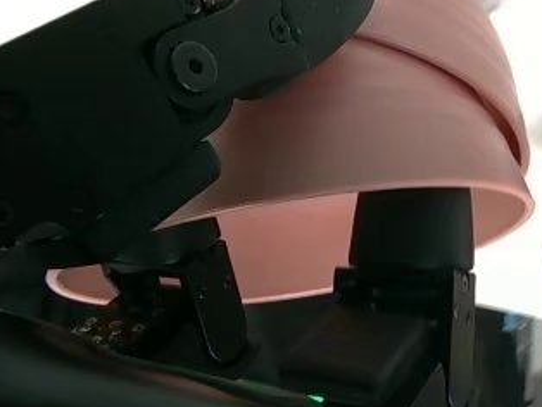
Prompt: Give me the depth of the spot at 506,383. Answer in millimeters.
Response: 969 millimeters

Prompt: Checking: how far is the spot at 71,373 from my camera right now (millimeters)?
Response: 74 millimeters

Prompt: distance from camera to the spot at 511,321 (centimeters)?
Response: 99.7 centimeters

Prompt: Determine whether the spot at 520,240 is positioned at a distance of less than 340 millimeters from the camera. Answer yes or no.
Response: no

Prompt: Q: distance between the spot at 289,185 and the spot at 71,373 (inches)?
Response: 2.4 inches

